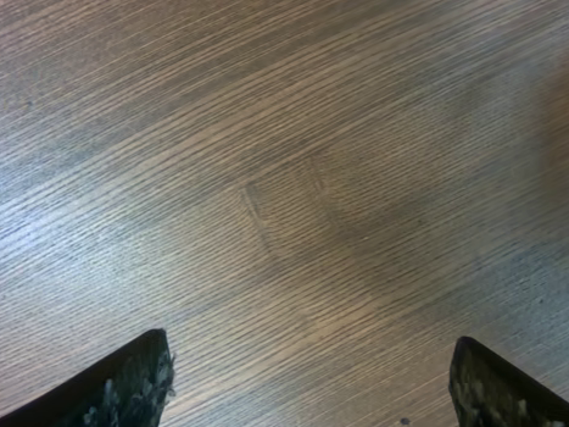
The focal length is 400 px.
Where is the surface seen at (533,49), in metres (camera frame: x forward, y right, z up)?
(0.206, 0.137, 0.091)

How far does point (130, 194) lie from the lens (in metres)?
0.201

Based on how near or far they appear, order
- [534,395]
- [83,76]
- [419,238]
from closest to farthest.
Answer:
1. [534,395]
2. [83,76]
3. [419,238]

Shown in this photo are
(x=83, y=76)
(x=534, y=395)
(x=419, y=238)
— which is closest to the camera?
(x=534, y=395)

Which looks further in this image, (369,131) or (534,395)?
(369,131)

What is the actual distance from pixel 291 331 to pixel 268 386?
0.033 metres

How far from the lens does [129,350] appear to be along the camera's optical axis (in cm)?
8.2

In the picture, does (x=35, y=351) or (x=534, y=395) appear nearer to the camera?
(x=534, y=395)

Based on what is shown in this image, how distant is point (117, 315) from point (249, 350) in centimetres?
7.0

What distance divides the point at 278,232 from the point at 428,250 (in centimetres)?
8.4

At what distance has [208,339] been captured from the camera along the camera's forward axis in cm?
21.2

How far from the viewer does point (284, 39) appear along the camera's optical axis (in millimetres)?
197

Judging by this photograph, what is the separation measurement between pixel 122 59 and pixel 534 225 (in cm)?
23.8

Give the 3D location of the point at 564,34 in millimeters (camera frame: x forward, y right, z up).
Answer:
(207, 156, 100)

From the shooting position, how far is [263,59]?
197mm

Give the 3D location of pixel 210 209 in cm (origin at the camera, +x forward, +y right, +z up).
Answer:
(20.4, -3.7, 0.2)

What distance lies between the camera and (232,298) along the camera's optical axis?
0.210 metres

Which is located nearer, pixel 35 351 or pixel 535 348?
pixel 35 351

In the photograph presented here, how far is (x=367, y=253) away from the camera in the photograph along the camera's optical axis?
0.213 metres

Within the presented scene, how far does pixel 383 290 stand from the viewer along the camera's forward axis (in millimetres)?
216

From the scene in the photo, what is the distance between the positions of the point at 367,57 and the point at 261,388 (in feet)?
0.608

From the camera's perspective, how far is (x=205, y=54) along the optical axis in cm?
19.5

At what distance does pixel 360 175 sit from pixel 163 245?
107mm
